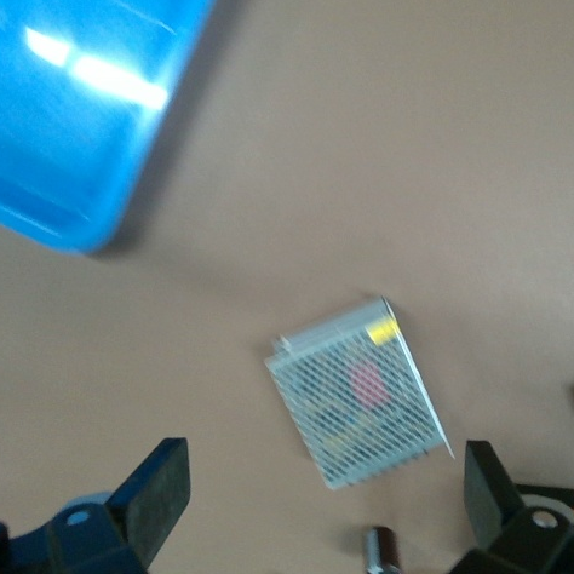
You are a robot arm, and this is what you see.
Work out how the tool tip must move in its own frame to touch the blue tray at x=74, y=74. (in centimeters) Leave out the unit. Use signs: + is right and up and forward. -> -20, +20, +20
